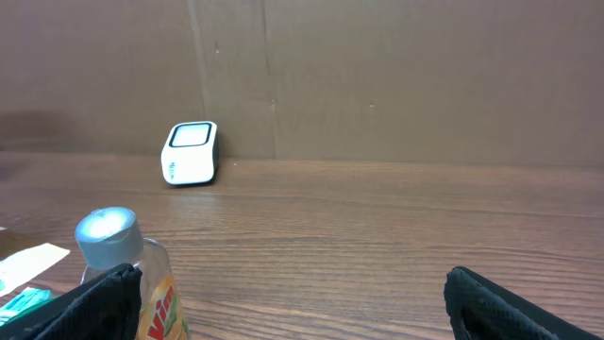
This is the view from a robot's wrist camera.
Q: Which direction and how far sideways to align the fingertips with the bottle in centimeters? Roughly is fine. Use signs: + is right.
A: -10
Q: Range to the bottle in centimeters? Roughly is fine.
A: 17
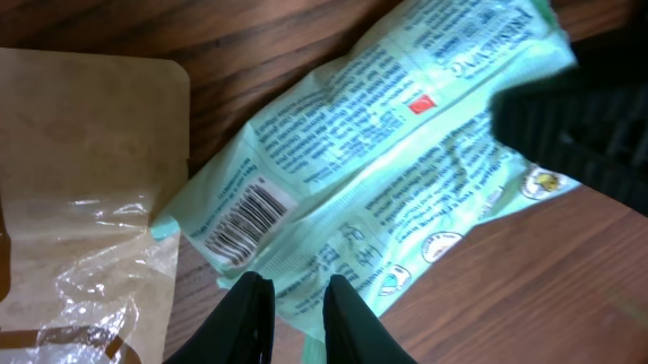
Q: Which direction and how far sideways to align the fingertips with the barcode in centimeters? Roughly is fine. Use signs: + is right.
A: -1
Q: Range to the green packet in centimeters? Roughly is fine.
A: 10
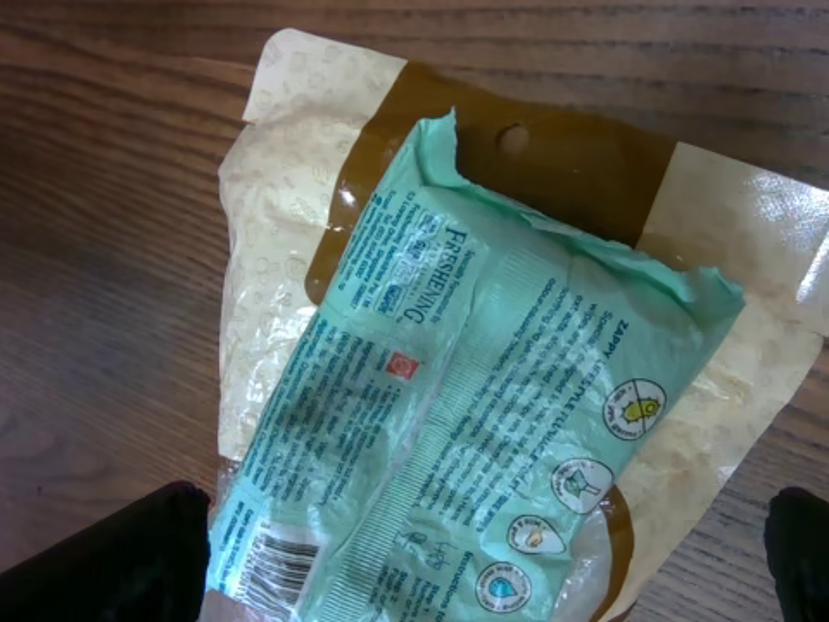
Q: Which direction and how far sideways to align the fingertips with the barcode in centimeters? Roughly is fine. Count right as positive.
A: -5
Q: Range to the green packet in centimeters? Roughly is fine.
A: 11
